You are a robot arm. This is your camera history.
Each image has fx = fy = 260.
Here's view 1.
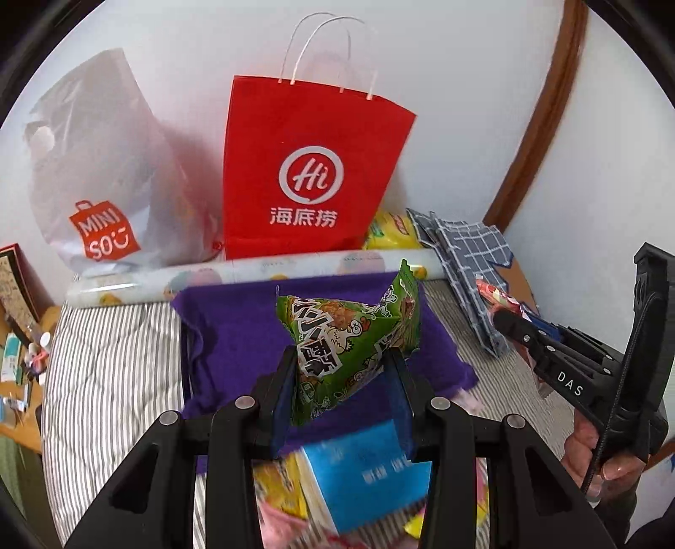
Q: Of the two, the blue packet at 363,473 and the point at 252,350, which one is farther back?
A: point at 252,350
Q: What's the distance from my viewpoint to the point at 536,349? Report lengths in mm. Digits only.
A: 134
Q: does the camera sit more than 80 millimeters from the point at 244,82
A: yes
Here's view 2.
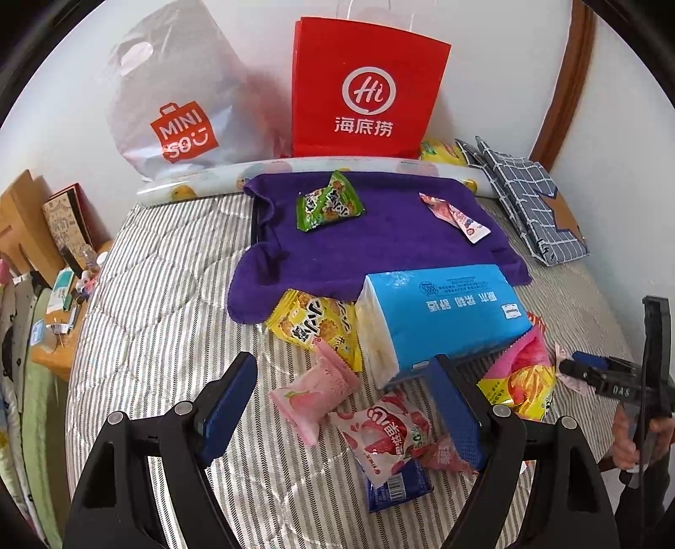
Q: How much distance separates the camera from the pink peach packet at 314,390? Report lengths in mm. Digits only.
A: 172
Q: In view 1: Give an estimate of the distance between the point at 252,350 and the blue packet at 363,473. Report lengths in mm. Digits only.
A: 187
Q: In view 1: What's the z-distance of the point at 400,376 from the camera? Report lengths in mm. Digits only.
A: 89
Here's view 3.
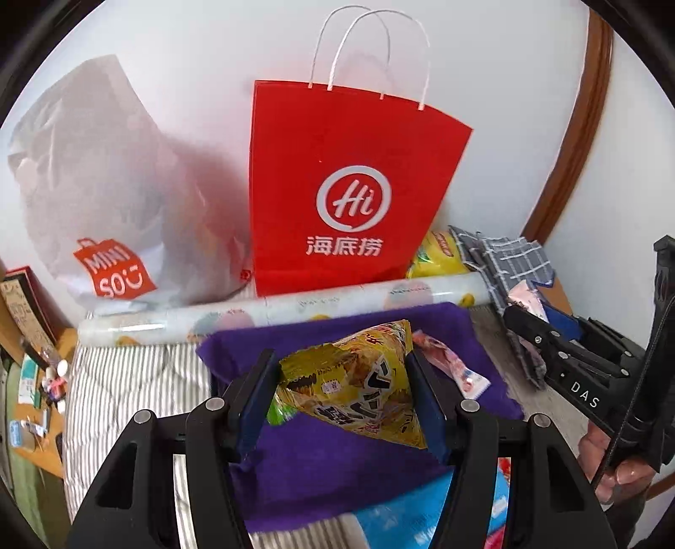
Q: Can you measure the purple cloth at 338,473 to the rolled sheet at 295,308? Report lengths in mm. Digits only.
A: 188
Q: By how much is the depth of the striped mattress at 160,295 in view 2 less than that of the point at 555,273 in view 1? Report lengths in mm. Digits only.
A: 263
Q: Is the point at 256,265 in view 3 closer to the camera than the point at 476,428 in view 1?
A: no
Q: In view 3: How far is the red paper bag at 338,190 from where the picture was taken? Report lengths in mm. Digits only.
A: 262
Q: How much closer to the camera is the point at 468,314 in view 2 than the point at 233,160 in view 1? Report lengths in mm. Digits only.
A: 66
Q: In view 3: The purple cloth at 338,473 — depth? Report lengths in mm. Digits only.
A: 208
